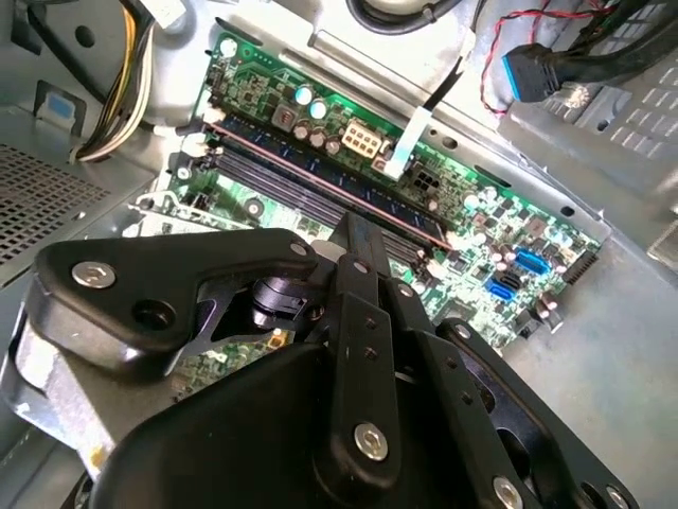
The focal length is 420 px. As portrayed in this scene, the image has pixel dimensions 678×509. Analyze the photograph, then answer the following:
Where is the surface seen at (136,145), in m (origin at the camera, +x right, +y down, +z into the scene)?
(-0.117, -0.063, 0.242)

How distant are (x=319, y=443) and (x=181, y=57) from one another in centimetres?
22.0

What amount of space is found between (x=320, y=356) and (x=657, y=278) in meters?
0.211

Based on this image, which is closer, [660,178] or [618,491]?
[618,491]

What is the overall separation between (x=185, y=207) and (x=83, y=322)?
7.02 inches

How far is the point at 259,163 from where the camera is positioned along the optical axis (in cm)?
23.0

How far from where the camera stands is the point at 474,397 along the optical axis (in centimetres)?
8.4

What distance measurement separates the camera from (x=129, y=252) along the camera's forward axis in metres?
0.079

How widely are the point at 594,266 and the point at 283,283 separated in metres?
0.225

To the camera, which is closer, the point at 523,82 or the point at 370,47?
the point at 523,82

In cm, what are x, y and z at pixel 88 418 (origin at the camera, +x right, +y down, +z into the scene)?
(-3.7, 2.5, 6.2)

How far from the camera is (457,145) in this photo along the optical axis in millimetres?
235

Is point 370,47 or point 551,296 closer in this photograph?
point 370,47

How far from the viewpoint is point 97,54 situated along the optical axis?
220 mm

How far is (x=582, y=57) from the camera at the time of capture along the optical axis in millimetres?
152

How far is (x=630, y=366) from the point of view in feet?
0.677

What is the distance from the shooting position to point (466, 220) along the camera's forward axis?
246 millimetres
